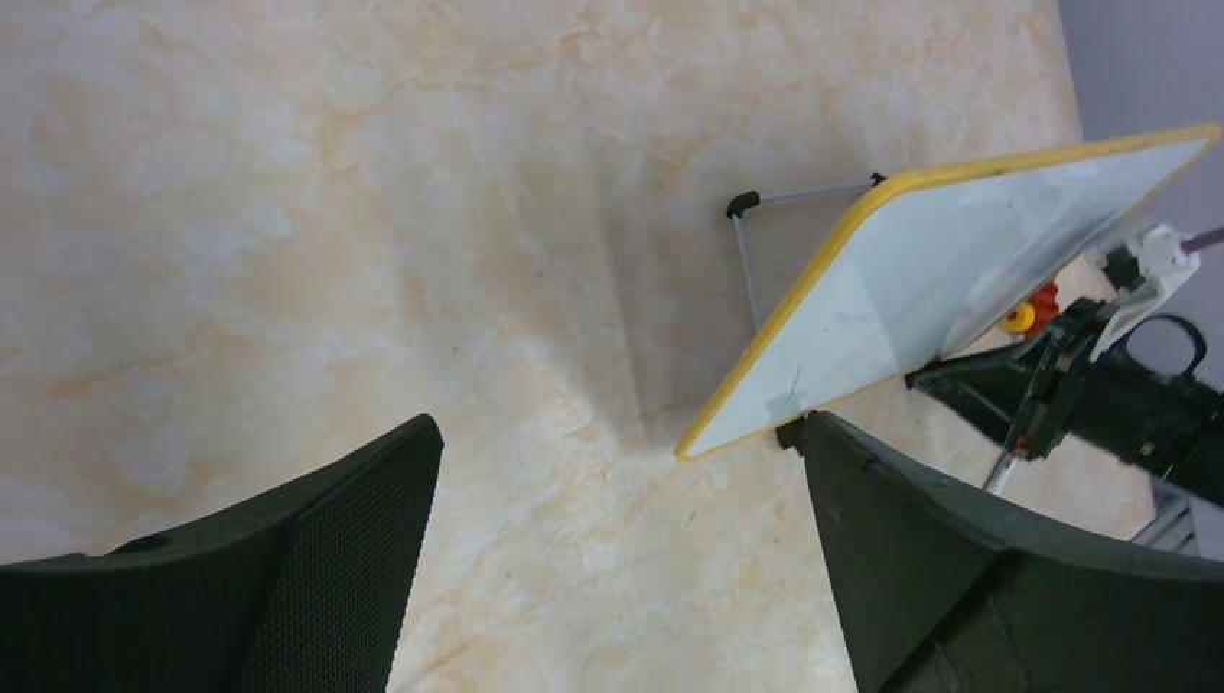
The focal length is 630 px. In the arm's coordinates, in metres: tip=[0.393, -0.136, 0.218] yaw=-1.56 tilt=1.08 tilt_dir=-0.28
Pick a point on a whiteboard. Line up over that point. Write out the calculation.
Whiteboard: at (962, 231)
Going straight down, the gripper lands at: (441, 428)
Offset right in the image ~ 0.186 m
Offset up in the image ~ 0.087 m
Image right, in the arm's axes = (cos(yaw), sin(yaw)) = (cos(-1.56), sin(-1.56)) = (0.011, -1.000)
Image up, in the arm's axes = (-sin(yaw), cos(yaw)) = (1.000, 0.011)
Move = offset right * image right + offset up * image up = 0.186 * (0.011, -1.000) + 0.087 * (1.000, 0.011) = (0.089, -0.185) m
New position = tip + move = (0.393, -0.136) + (0.089, -0.185) = (0.482, -0.321) m
Length of the move = sqrt(0.089**2 + (-0.185)**2) = 0.205 m
Lined up before moving (within 0.02 m)? 0.205 >= 0.02, so no
